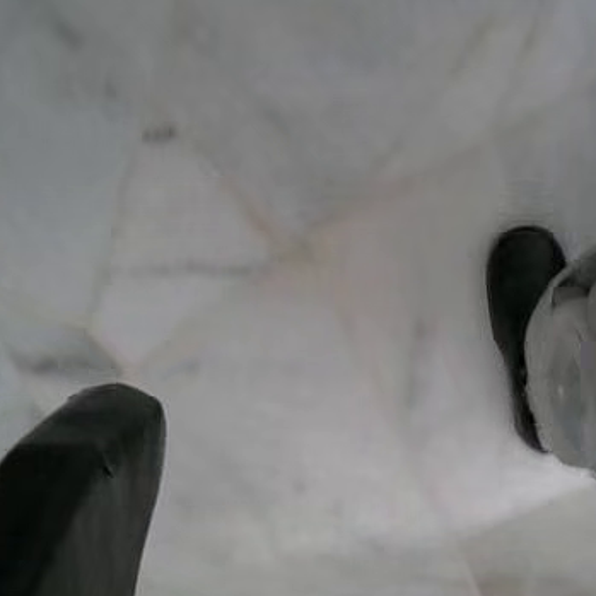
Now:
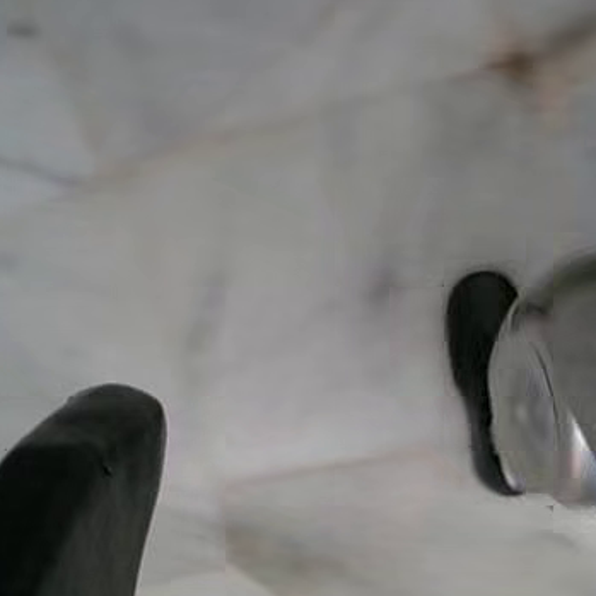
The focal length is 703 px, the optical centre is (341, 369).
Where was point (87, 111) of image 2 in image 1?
[250, 197]
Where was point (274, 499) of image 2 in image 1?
[526, 540]
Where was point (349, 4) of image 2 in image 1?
[503, 24]
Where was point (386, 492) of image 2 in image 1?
out of view
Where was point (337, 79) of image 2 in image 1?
[507, 101]
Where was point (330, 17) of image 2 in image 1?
[486, 42]
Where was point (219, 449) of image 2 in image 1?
[458, 503]
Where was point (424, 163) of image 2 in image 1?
out of view
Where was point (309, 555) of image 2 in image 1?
[576, 589]
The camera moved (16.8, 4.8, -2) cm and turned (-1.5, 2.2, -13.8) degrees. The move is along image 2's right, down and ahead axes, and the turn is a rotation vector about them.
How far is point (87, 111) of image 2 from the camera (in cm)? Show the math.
Same point in image 1: (250, 197)
Lens distortion: small
Corrected for the turn = (250, 197) rotated by (1.5, -2.2, 13.8) degrees = (268, 156)
Disparity in x = 268 - 87 = 181 px
Pixels from centre = 268 - 341 = -73 px
Depth = (focal length * move right - pixels from centre * move ahead) / disparity = (703 * 16.8 - (-73) * (-2)) / 181 = (11810.4 - 146) / 181 = 11664.4 / 181 = 64.4 cm
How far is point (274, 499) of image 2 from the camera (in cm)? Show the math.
Same point in image 1: (526, 540)
Lens distortion: small
Corrected for the turn = (526, 540) rotated by (1.5, -2.2, 13.8) degrees = (453, 555)
Disparity in x = 453 - 274 = 179 px
Pixels from centre = 453 - 341 = 112 px
Depth = (focal length * move right - pixels from centre * move ahead) / disparity = (703 * 16.8 - 112 * (-2)) / 179 = (11810.4 - (-224)) / 179 = 12034.4 / 179 = 67.2 cm
